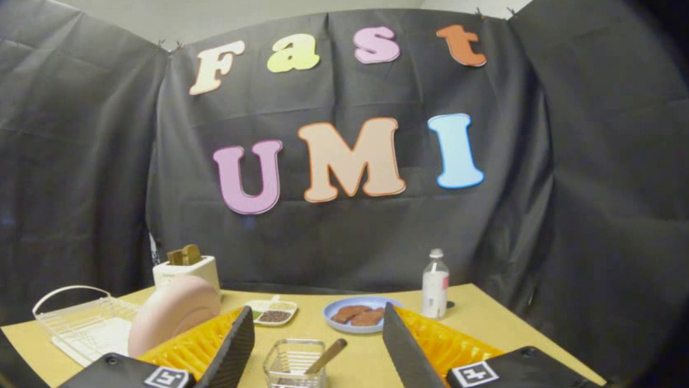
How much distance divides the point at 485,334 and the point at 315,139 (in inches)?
33.62

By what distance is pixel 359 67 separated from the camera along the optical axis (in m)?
0.953

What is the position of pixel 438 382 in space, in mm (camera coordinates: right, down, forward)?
(32, 69, 63)

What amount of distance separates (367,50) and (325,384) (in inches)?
47.20

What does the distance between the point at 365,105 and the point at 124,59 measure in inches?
45.86

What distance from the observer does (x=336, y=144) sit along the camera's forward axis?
93.3 cm

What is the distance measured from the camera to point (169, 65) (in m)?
1.029

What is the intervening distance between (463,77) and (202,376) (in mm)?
1146

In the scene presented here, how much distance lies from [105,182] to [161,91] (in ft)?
1.933

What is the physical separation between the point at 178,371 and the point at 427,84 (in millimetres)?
1075

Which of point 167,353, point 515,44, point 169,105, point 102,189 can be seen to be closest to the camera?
point 167,353

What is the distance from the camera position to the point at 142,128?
3.052 ft

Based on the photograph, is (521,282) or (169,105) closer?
(521,282)

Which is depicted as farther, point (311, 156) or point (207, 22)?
point (207, 22)

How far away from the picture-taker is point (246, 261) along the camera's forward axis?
0.951m

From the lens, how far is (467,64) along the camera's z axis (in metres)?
0.892

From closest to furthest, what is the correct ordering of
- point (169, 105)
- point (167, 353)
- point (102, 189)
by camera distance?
point (167, 353)
point (102, 189)
point (169, 105)

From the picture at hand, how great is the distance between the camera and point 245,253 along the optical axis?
0.954 m

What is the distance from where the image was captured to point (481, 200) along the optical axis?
0.825m

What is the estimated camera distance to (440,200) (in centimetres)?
86.3

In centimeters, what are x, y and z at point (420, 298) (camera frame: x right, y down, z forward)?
(21.3, 32.3, 66.5)

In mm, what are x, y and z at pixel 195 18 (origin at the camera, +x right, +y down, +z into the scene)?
(-820, -1189, 1047)

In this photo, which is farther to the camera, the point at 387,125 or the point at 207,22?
the point at 207,22
